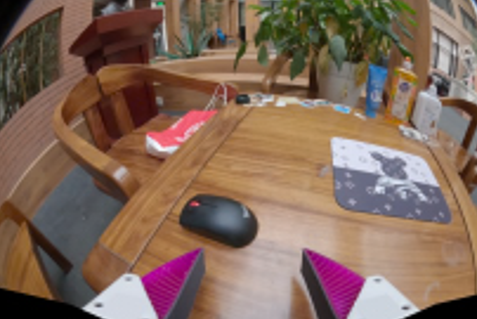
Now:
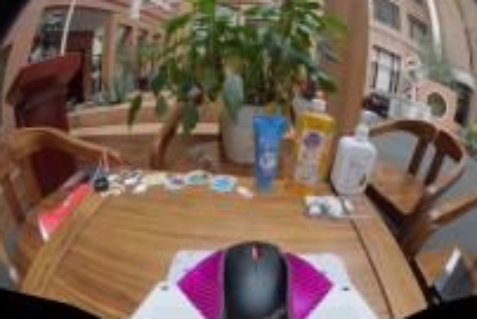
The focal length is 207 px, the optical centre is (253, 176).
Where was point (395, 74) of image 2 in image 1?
[454, 59]
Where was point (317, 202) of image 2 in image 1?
[406, 129]
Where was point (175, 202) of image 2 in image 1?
[314, 114]
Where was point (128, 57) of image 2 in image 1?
[194, 18]
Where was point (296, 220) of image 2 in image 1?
[396, 137]
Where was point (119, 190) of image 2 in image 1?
[260, 104]
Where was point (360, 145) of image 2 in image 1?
[431, 97]
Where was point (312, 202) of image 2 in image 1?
[403, 128]
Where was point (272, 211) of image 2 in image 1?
[381, 129]
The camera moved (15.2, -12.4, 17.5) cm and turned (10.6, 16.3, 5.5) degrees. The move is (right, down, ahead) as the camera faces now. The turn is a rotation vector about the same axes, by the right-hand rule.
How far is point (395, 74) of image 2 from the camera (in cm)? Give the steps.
Match in image 1: (454, 59)
Lens distortion: too large to triangulate
Depth by eye ≈ 538.4 cm
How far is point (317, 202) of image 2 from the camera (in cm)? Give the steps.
Match in image 1: (406, 129)
Lens distortion: too large to triangulate
Depth by eye ≈ 40.8 cm
